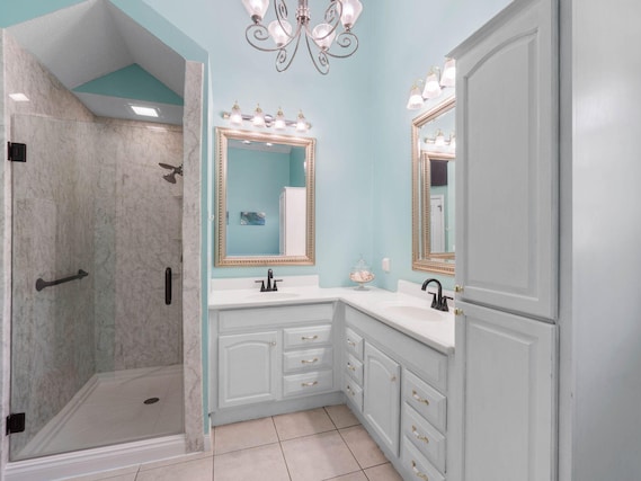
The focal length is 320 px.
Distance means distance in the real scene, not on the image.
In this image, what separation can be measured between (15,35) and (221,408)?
233 centimetres

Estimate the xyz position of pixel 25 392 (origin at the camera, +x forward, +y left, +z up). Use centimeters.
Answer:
(178, 158, -82)

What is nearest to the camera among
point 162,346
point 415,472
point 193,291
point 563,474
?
point 563,474

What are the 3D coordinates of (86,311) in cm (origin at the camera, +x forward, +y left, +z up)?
(249, 177, -54)

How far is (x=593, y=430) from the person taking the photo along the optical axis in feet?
2.72

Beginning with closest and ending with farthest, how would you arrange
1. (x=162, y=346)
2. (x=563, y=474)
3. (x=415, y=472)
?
(x=563, y=474)
(x=415, y=472)
(x=162, y=346)

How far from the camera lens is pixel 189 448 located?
186 cm

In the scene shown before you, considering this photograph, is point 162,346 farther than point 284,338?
Yes

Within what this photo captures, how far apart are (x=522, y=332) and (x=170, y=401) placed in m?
2.30

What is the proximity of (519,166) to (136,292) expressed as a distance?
9.25ft

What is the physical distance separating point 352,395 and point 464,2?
2.54 metres

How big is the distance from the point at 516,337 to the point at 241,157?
2.31 metres

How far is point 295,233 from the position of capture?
2755 mm

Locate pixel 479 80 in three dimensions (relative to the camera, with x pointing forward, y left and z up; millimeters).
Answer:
(1077, -545, 547)

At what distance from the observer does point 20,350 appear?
1.75 meters

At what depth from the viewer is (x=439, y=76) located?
6.61 ft

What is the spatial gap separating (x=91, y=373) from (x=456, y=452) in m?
2.68

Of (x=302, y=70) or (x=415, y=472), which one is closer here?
(x=415, y=472)

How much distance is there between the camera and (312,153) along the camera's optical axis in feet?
9.08

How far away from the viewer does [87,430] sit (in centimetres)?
197

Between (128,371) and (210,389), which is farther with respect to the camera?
(128,371)

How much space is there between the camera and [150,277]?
268 centimetres

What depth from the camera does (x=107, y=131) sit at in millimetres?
2468
